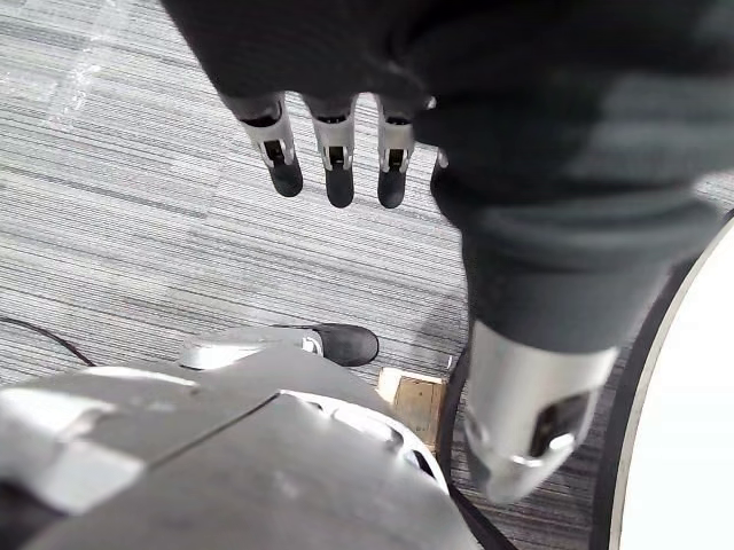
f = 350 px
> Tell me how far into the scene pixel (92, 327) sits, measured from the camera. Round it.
21 in
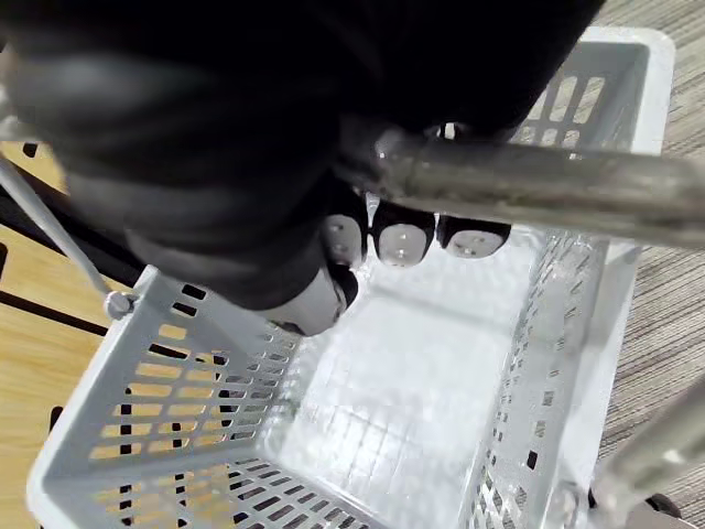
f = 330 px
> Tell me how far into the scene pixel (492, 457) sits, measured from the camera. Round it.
10 in
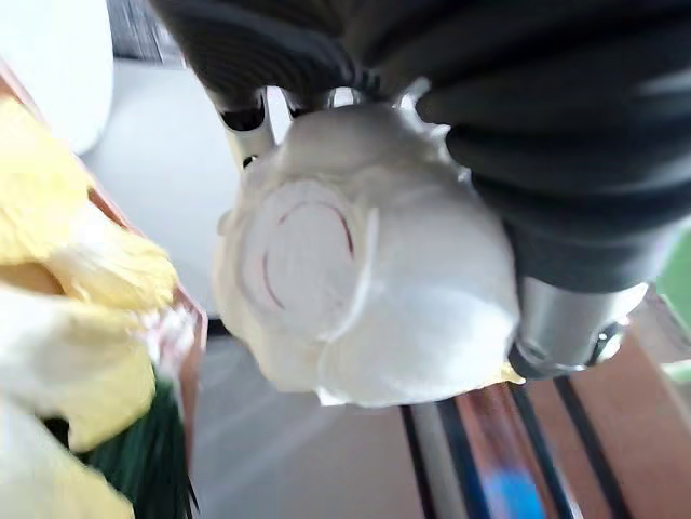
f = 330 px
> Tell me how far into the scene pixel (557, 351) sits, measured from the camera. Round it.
3 in
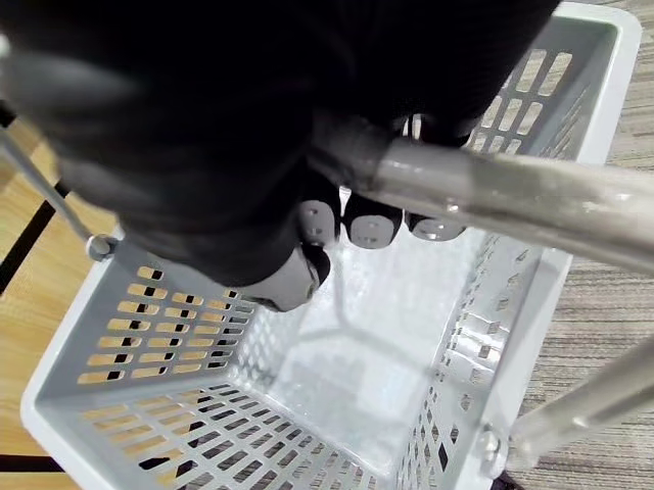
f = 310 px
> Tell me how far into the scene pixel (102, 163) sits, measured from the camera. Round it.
2 in
